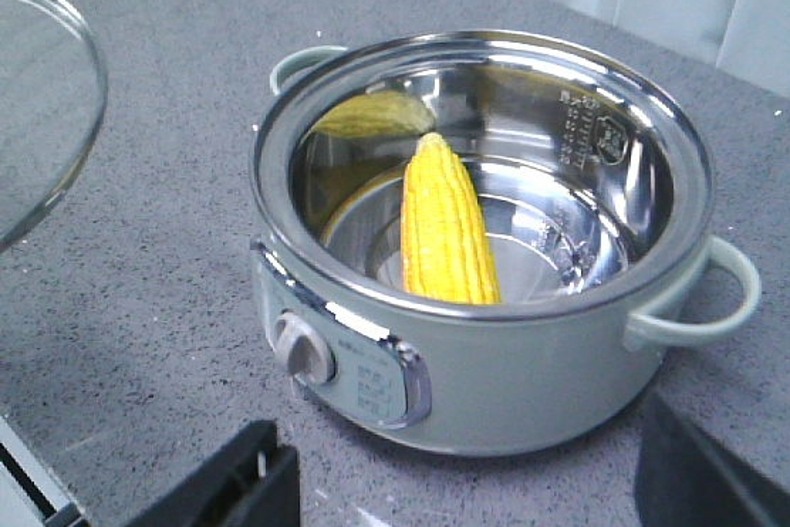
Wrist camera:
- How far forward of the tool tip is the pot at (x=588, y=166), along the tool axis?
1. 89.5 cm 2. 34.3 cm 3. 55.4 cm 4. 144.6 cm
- 2. 34.3 cm
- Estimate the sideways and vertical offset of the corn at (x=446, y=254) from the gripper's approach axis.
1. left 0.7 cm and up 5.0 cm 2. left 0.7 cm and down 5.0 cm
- 2. left 0.7 cm and down 5.0 cm
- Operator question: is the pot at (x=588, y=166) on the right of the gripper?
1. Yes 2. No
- 1. Yes
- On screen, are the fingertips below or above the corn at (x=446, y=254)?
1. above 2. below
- 2. below
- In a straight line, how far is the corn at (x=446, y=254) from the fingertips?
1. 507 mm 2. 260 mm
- 2. 260 mm
